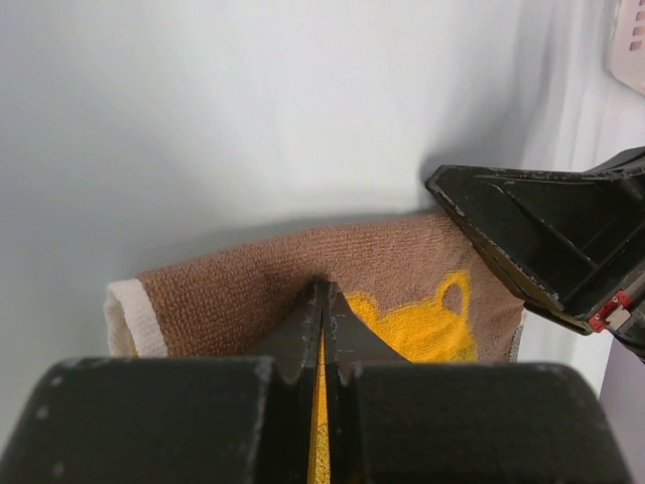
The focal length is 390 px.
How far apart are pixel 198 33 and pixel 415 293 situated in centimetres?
14.4

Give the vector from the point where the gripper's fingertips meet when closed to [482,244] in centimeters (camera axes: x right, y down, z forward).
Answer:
(8.2, -1.5, 4.5)

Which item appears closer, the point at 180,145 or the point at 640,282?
the point at 180,145

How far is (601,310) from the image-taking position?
16.1 centimetres

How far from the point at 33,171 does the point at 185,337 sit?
54 millimetres

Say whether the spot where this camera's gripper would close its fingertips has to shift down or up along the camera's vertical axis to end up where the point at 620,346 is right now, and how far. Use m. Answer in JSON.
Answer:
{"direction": "down", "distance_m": 0.159}

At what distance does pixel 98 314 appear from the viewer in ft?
0.340

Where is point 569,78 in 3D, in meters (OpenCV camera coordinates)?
(0.184, -0.118, 0.286)

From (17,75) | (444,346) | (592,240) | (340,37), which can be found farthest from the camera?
(444,346)

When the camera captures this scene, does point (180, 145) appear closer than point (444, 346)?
Yes

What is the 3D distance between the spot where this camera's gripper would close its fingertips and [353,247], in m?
0.021

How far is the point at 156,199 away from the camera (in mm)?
107

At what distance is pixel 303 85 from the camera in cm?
13.2

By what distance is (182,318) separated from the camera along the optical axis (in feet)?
0.355

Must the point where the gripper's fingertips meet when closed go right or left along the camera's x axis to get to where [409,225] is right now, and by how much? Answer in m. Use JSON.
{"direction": "right", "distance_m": 0.042}

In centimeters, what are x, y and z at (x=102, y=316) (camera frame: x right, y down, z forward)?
(-5.8, 2.1, 10.4)

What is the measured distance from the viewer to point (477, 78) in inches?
7.98

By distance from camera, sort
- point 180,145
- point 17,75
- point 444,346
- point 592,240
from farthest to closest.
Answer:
point 444,346
point 592,240
point 180,145
point 17,75

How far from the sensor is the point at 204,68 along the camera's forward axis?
108 millimetres

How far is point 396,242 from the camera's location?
17.3 centimetres

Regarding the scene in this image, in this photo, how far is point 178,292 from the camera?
108 mm

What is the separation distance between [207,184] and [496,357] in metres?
0.248

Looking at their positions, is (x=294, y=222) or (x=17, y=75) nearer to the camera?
(x=17, y=75)

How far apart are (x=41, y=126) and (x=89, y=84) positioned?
0.57 inches

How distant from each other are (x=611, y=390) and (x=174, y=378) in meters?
0.843

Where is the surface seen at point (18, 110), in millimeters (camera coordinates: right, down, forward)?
(-65, -27, 84)

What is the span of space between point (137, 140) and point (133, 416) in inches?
3.40
